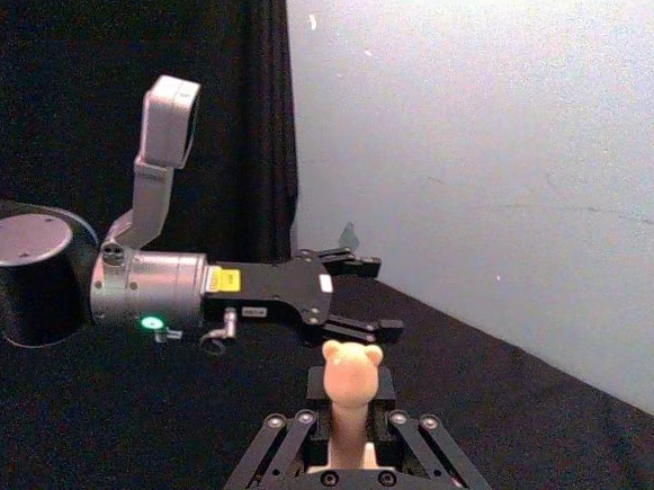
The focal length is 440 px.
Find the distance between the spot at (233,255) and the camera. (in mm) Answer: 988
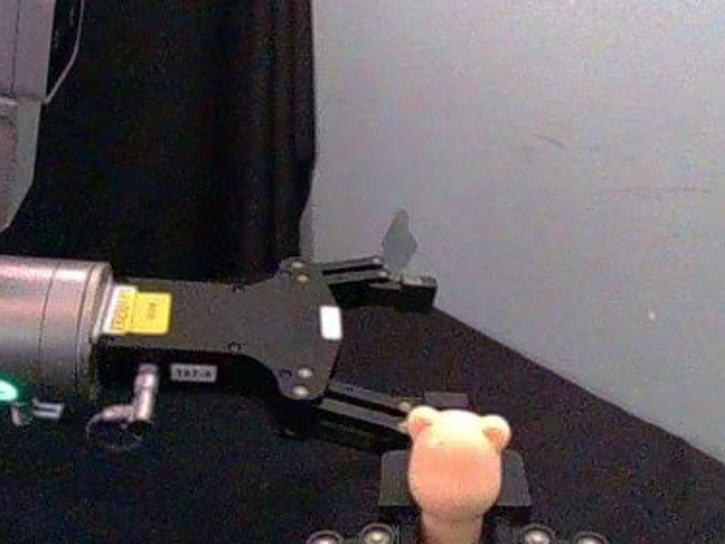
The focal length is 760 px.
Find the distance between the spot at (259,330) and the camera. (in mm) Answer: 319
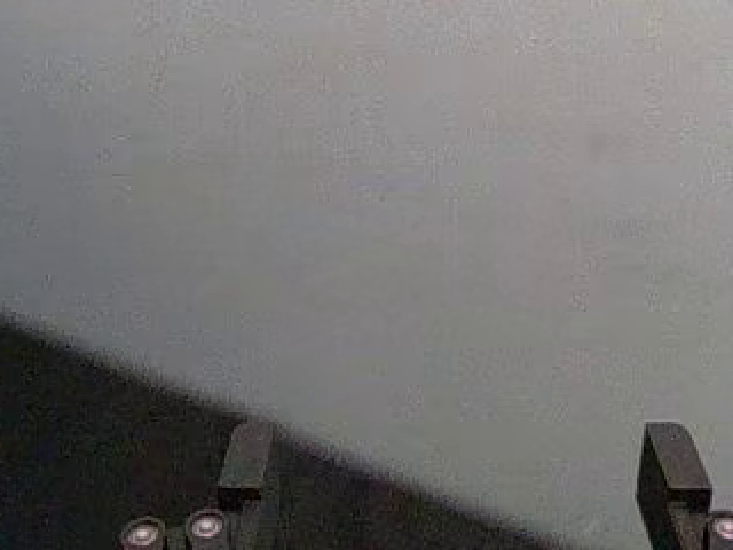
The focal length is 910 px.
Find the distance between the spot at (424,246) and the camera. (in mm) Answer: 508
